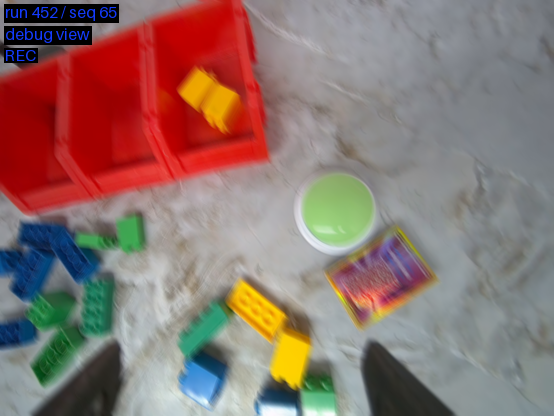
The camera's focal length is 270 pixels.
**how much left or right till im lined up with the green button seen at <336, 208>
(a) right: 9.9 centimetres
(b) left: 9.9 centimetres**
a

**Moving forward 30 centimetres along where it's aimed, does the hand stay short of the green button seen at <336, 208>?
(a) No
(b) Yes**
a

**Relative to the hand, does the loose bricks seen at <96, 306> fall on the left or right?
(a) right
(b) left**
b

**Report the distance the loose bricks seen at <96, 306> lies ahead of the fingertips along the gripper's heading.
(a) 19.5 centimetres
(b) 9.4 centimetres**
a

